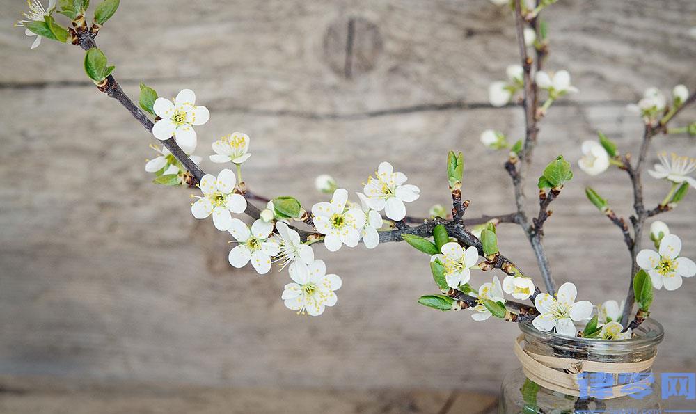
(1) What's the grasp width for the green leaf seen at 643,289?
Solution: 0.7 centimetres
(2) What's the grasp width for the cherry blossom flower seen at 338,221?
Solution: 2.2 centimetres
(3) What's the grasp width for the white flower with yellow center seen at 218,199?
Solution: 2.4 centimetres
(4) How long would a straight line from the white flower with yellow center seen at 218,199 to the green leaf seen at 643,289 be?
Solution: 17.7 centimetres
(5) Along its longest axis, how long is the green leaf seen at 643,289?
Solution: 1.7 centimetres
(6) Along its longest axis, how long is the tan ribbon seen at 571,369?
Solution: 5.4 centimetres
